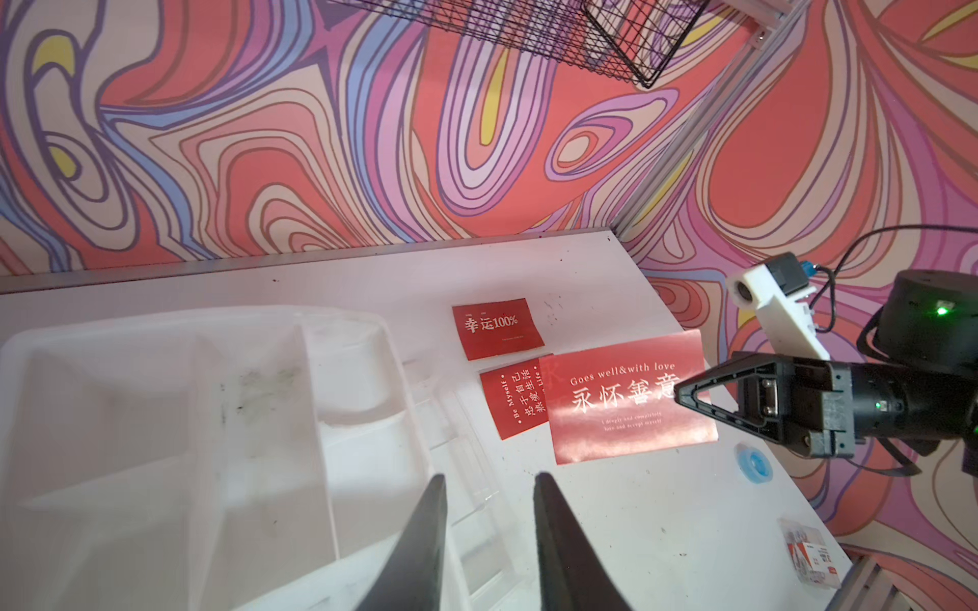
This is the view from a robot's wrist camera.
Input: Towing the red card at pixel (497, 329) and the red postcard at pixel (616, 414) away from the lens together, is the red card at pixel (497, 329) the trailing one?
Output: no
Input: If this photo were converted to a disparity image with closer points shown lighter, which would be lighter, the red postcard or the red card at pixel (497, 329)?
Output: the red postcard
